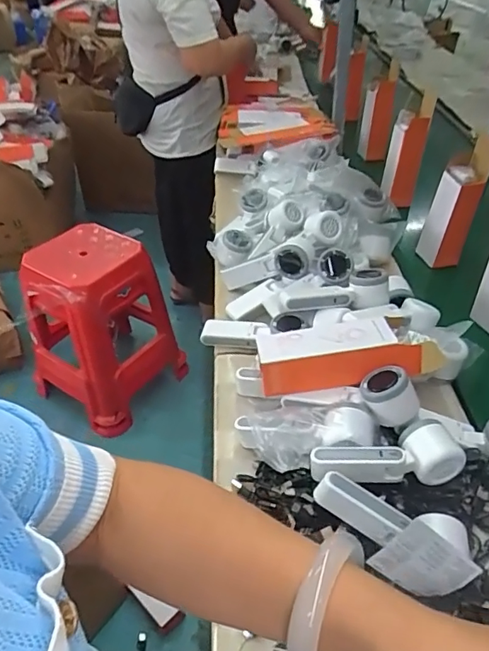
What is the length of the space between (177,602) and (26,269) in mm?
1202

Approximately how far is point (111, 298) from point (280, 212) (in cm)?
60.7

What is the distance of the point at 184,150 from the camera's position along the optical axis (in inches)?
53.84

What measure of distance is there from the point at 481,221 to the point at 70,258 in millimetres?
1130

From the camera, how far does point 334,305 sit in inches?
29.14

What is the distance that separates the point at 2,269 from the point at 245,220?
1.448m

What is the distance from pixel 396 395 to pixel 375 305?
190 millimetres

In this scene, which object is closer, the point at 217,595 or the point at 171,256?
the point at 217,595

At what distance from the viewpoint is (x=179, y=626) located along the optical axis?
3.699 ft

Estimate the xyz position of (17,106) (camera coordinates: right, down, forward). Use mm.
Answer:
(-914, -881, 2019)

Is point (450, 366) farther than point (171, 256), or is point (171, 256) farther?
point (171, 256)

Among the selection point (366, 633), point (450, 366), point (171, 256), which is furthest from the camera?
point (171, 256)

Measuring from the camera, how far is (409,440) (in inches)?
22.41

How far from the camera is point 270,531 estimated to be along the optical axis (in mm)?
283

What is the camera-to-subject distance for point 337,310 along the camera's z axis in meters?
0.721

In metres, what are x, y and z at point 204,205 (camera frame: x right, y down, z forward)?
(-0.121, -0.364, 1.521)

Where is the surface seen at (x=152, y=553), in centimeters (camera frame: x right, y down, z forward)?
(-5.4, 13.3, 29.3)

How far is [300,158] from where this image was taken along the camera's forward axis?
1.030m

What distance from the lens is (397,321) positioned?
2.211 feet

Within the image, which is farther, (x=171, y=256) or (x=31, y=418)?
(x=171, y=256)

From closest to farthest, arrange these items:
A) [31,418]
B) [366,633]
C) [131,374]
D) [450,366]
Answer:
[366,633] → [31,418] → [450,366] → [131,374]

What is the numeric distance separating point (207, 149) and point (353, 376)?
0.927 meters

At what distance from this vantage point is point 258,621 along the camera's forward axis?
0.274 metres
